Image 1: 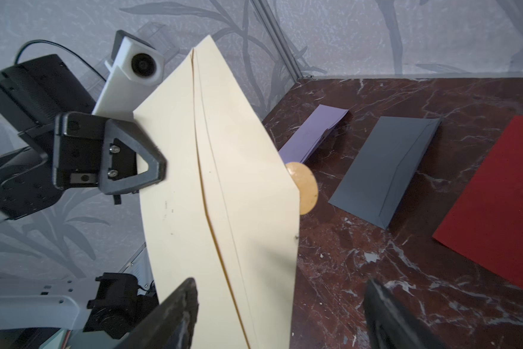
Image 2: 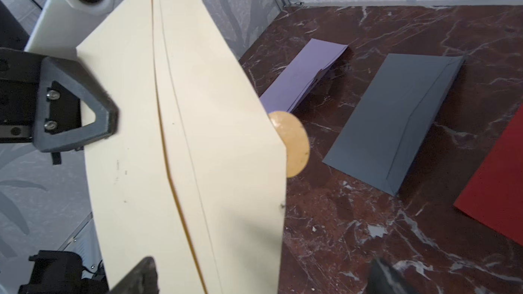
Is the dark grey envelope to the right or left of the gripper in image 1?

Right

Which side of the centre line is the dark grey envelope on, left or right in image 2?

Right

